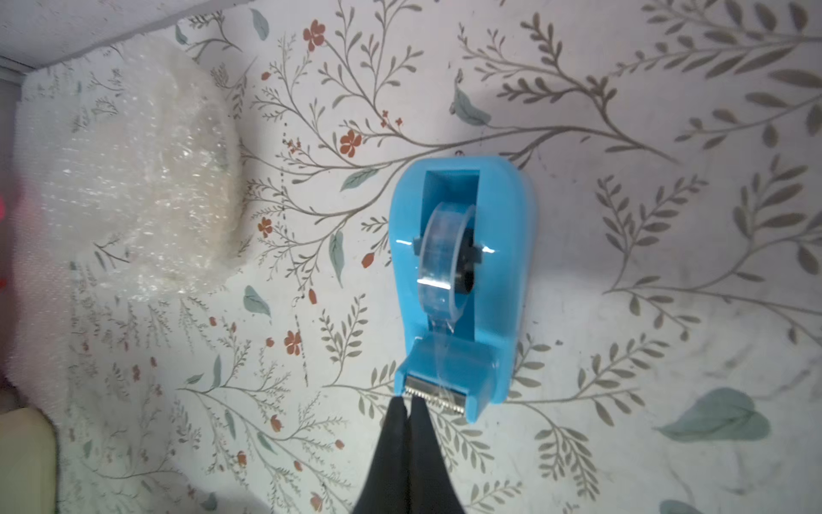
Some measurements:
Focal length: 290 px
Prompt: Along its longest axis, how long is the blue tape dispenser?
Options: 1.2 cm | 4.5 cm | 2.3 cm | 8.9 cm
Response: 8.9 cm

Prompt: Give an estimate of the distance between the bubble wrap @ (141, 177) and the blue tape dispenser @ (475, 232).
Options: 22.9 cm | 49.1 cm
Response: 22.9 cm

Prompt: What's the blue tape dispenser's width?
Options: 50.7 cm | 11.2 cm | 5.3 cm | 23.8 cm
Response: 5.3 cm

Prompt: Tell me the distance between the camera and the bubble wrap @ (141, 177).
Options: 54.1 cm | 19.5 cm | 32.5 cm
Response: 19.5 cm

Prompt: Depth to the blue tape dispenser, please.
Options: 2.2 cm | 6.2 cm | 10.4 cm | 3.7 cm
Response: 10.4 cm

